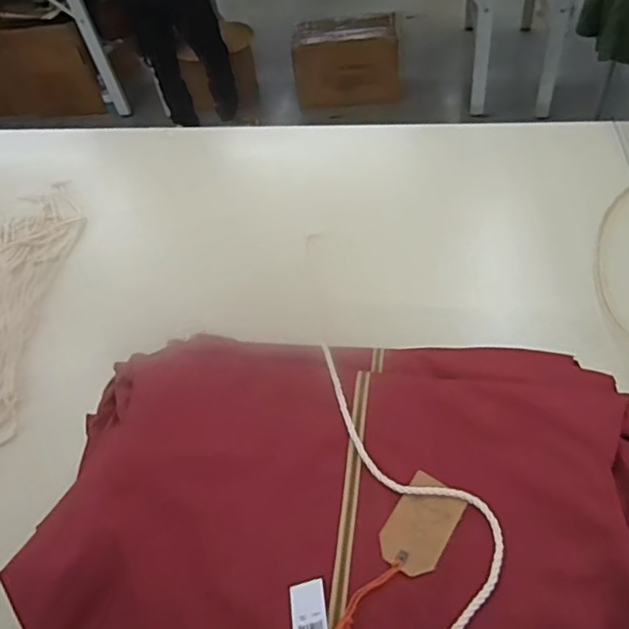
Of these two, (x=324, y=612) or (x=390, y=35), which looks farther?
(x=390, y=35)

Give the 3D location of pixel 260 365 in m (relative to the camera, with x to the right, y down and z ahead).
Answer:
(-0.063, 0.060, 0.689)

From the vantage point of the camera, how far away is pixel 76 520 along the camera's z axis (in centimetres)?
58.6

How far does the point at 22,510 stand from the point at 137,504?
0.294 meters

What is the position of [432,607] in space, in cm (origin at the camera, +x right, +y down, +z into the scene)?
(10.8, 26.3, 52.0)

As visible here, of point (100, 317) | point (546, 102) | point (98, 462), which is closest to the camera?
point (98, 462)

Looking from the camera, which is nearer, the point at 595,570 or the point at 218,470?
the point at 595,570

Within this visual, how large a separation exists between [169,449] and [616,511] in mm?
454

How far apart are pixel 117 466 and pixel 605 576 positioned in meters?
0.492

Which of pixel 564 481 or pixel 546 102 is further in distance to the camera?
pixel 546 102

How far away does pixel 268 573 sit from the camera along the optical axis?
0.553 m

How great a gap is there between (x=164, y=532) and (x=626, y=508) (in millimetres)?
448

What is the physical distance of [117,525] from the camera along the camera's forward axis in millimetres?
571

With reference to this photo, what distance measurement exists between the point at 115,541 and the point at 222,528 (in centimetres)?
10.0

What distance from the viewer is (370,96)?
2.728 metres

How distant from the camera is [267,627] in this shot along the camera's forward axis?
52.2cm

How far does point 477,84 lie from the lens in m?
2.502

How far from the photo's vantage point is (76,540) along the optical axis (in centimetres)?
56.5

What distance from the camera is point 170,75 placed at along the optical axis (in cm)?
238.7

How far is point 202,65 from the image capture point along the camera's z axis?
2.388m

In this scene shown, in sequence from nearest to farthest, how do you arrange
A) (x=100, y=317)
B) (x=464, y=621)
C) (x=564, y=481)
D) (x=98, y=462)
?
(x=464, y=621) < (x=564, y=481) < (x=98, y=462) < (x=100, y=317)

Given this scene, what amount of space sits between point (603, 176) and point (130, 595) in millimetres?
1071

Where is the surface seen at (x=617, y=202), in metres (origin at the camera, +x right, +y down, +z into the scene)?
(0.571, -0.212, 1.037)
